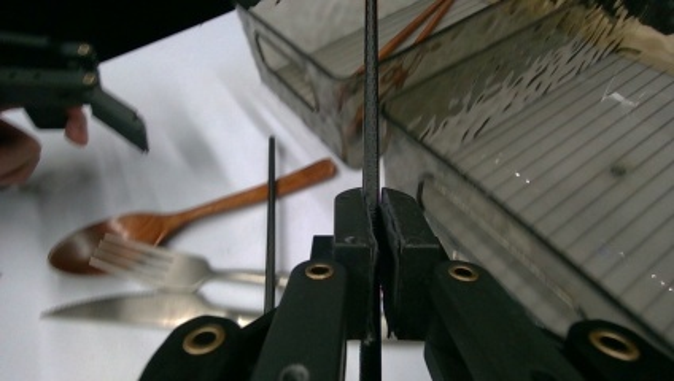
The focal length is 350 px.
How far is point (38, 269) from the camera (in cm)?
22.5
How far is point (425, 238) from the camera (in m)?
0.073
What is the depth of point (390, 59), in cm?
18.6
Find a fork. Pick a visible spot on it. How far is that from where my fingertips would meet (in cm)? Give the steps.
Where the fingertips would meet: pixel (364, 217), depth ≈ 11.2 cm
Fork: pixel (172, 270), depth ≈ 20.9 cm
Forward = object depth - fingertip depth = 20.9 - 11.2 = 9.7 cm
Right of the fingertips ≈ -10.8 cm
Down from the fingertips ≈ 4.0 cm
Distance = sqrt(forward^2 + right^2 + down^2) = sqrt(9.7^2 + (-10.8)^2 + 4.0^2) = 15.1 cm
